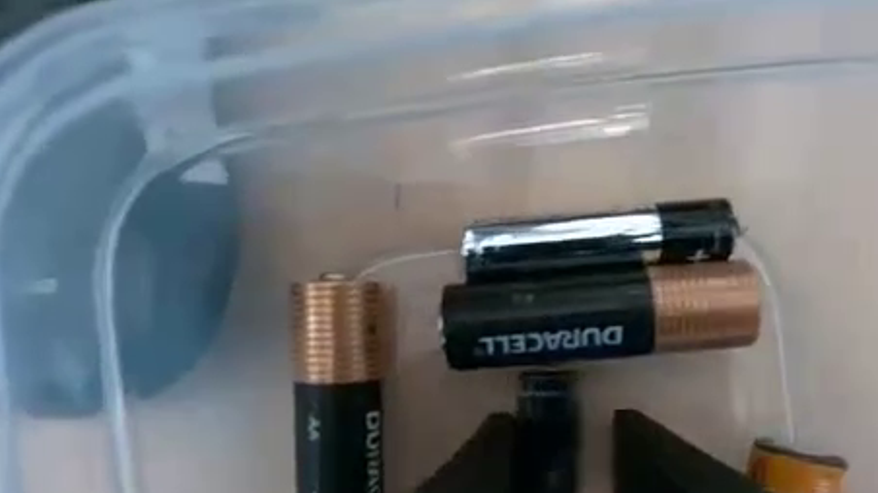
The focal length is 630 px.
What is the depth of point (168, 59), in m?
0.104
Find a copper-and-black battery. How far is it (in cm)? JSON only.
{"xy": [338, 303], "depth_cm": 9.7}
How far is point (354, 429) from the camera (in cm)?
9.9
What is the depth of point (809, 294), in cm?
10.2
